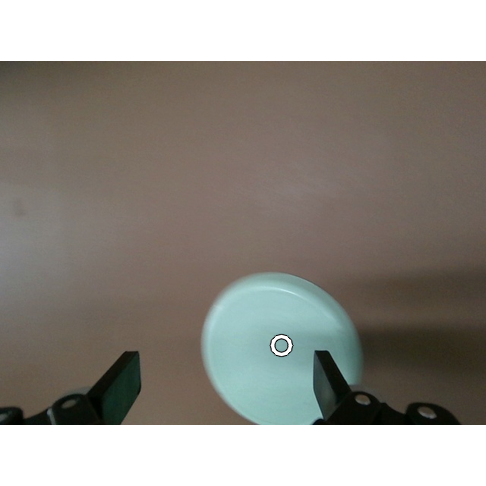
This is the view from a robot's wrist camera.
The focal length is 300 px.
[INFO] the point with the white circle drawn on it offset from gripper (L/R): right: 4.9 cm
